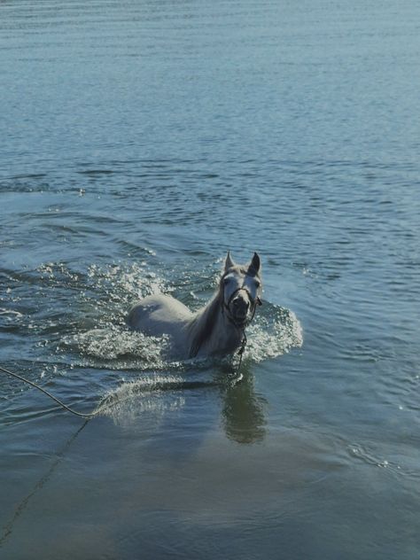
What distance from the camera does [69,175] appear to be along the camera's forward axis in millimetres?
19422

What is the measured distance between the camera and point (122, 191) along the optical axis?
18062 millimetres

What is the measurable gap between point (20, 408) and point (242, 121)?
1618 centimetres

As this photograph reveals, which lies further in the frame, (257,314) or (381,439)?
(257,314)

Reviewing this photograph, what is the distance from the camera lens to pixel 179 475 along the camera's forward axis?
24.5 ft

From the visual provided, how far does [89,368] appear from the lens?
10055mm

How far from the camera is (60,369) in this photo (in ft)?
32.7

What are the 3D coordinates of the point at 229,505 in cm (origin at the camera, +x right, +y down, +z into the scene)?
(15, 181, 697)

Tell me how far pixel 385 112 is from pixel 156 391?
54.8 feet

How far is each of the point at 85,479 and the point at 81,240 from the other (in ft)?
26.3

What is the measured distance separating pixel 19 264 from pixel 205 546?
8009mm

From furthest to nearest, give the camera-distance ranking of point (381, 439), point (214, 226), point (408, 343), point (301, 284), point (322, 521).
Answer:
point (214, 226) → point (301, 284) → point (408, 343) → point (381, 439) → point (322, 521)

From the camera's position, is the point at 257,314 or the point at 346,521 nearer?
the point at 346,521

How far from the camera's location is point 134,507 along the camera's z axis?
273 inches

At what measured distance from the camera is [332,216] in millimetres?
15602

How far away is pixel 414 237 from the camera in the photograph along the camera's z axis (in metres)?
14.2

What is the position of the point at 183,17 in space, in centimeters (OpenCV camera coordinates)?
(-160, -1610, 5306)

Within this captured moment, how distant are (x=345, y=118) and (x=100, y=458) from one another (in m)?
17.5

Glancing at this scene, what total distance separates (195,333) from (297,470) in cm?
258

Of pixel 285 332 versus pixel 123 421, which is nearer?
pixel 123 421

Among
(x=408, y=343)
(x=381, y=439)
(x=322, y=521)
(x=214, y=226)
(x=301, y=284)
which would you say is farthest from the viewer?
(x=214, y=226)

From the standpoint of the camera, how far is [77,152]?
21.2 metres

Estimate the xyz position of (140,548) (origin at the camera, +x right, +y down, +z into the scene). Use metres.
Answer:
(-0.51, 1.97, 6.36)
